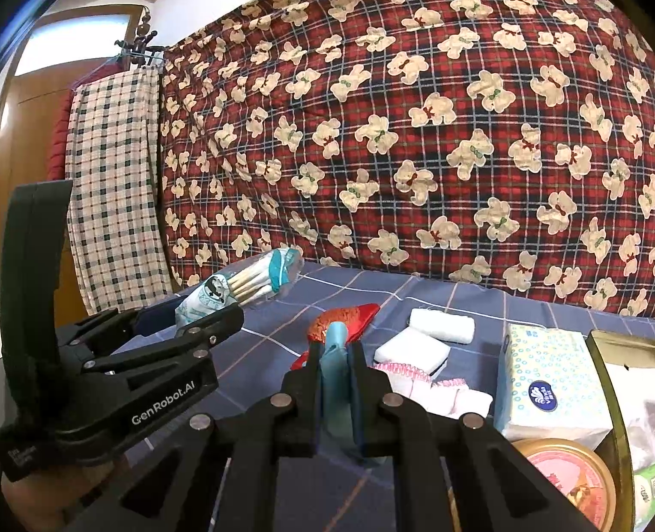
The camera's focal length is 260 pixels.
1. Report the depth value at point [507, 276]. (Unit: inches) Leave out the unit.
14.7
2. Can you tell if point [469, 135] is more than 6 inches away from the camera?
Yes.
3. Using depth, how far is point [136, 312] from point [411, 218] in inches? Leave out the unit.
15.9
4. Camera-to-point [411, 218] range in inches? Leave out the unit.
16.6
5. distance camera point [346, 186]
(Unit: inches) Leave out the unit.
18.3
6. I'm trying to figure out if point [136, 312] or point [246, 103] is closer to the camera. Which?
point [136, 312]
